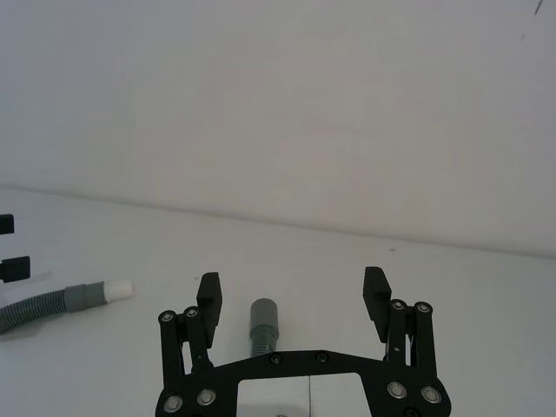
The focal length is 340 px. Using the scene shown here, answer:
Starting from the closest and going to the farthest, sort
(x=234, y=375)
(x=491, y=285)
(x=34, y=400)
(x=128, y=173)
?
(x=234, y=375), (x=34, y=400), (x=491, y=285), (x=128, y=173)

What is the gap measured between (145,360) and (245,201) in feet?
1.048

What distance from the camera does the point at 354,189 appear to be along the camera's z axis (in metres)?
0.530

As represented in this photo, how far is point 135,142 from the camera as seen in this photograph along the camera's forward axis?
56.3 cm

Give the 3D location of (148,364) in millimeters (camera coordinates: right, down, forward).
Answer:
(-115, 137, 297)

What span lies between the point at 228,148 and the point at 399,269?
1.013 feet

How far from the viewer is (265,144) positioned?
1.706ft

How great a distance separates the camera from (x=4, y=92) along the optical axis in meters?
0.557

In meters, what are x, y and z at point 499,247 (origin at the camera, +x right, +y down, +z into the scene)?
(0.348, 0.061, 0.534)

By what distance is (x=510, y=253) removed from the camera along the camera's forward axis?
535 millimetres

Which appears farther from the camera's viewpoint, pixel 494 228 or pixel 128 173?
pixel 128 173

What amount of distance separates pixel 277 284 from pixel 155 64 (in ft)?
1.171

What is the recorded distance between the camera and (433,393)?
102 millimetres

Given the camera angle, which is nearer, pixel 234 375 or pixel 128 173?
pixel 234 375

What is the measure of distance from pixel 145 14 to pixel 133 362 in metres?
0.433

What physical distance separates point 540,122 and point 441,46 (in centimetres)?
16.8

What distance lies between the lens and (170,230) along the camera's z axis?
52.8cm

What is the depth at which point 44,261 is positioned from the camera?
0.442m

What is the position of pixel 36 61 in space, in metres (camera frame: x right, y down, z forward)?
(-0.374, -0.227, 0.520)

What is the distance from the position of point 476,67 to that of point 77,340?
1.772 feet

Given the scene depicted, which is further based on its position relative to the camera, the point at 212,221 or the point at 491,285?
the point at 212,221

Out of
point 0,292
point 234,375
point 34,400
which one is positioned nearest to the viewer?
point 234,375

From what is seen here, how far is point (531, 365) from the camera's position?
0.325 metres
